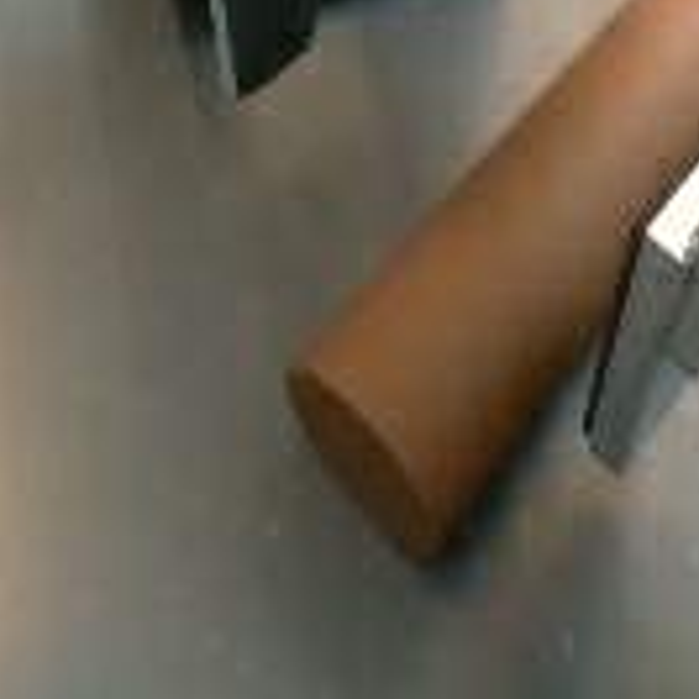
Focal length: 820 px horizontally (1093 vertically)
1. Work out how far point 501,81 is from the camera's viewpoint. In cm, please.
Around 19.3 centimetres.
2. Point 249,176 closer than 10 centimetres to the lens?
No.
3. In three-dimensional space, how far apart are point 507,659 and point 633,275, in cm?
Around 4.9 centimetres.
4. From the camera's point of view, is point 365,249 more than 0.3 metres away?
No.
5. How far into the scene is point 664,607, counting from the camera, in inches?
Around 5.2 inches.
